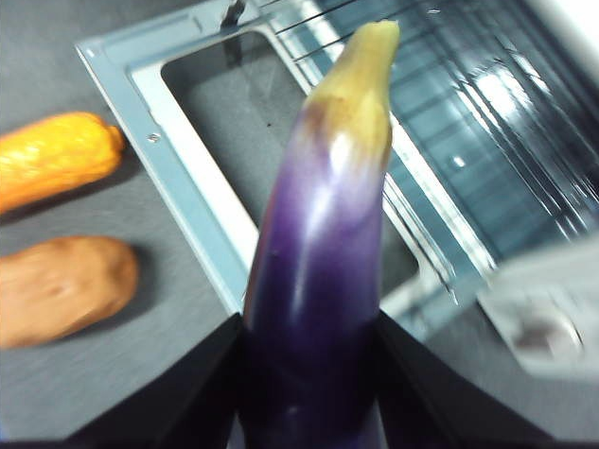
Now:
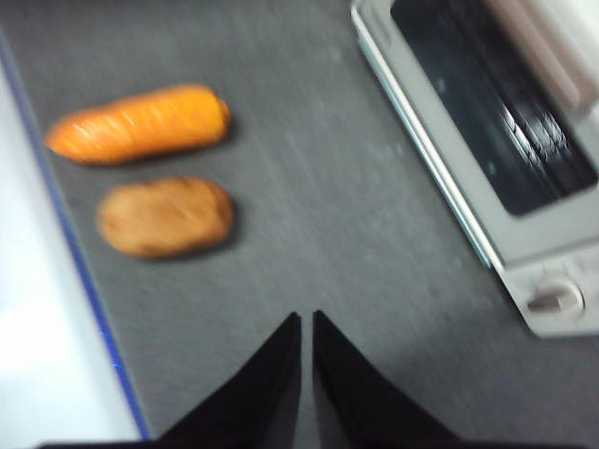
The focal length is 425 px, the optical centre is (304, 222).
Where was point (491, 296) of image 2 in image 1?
[476, 323]
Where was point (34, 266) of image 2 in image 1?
out of view
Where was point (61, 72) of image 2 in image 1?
out of view
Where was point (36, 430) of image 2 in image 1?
out of view
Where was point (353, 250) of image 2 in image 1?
hidden
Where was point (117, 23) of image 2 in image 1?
out of view
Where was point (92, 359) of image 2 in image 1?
out of view
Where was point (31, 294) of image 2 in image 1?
out of view
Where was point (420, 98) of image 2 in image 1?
hidden
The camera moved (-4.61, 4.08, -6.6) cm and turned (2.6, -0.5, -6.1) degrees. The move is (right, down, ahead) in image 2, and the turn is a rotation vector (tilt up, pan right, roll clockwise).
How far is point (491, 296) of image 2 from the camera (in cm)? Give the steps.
In image 1: (476, 323)
Lens distortion: small
Corrected for the turn = (476, 323) rotated by (-2.6, 0.5, 6.1) degrees = (470, 362)
Shift in y = 362 - 296 = 66 px
Pixels from centre = 362 - 222 = 140 px
Depth = (focal length * move down - pixels from centre * move ahead) / shift = (425 * 4.08 - 140 * (-6.6)) / 66 = (1734 - (-924)) / 66 = 2658 / 66 = 40.3 cm
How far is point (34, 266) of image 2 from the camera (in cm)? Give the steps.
In image 1: out of view, so can't triangulate
Depth: about 31.8 cm
